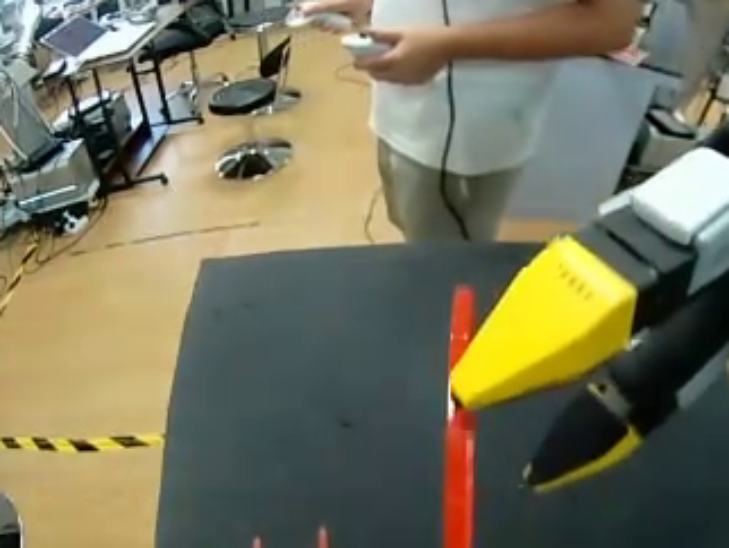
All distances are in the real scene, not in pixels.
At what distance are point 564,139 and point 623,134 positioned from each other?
228 mm

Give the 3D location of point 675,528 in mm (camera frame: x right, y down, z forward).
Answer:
(308, 244, 354)

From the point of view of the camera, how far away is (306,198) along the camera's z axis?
2.06 m

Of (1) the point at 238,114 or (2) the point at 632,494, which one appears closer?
(2) the point at 632,494

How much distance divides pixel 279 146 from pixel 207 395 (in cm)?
199.0

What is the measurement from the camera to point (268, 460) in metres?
0.44

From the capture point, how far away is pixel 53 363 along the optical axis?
153.2 centimetres

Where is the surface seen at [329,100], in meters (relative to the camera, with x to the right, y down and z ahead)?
(-0.241, -1.039, 2.739)

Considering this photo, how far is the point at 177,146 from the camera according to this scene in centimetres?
250.9

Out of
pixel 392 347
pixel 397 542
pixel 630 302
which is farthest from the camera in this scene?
pixel 392 347

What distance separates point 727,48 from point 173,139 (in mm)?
3084

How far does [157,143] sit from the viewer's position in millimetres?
2508

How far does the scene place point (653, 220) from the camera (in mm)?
100

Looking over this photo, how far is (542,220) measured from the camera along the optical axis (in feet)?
6.27

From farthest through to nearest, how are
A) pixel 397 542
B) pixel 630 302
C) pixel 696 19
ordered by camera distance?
pixel 696 19 → pixel 397 542 → pixel 630 302

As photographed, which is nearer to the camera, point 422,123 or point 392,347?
point 392,347

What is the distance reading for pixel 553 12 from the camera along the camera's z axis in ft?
1.68

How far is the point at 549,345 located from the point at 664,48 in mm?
1882

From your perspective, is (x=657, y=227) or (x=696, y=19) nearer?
(x=657, y=227)

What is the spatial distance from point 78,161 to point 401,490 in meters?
2.31

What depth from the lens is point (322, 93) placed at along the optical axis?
2.81 m

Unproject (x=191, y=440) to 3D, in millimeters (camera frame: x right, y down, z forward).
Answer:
(-187, 161, 460)

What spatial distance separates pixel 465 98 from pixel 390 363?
41.4cm
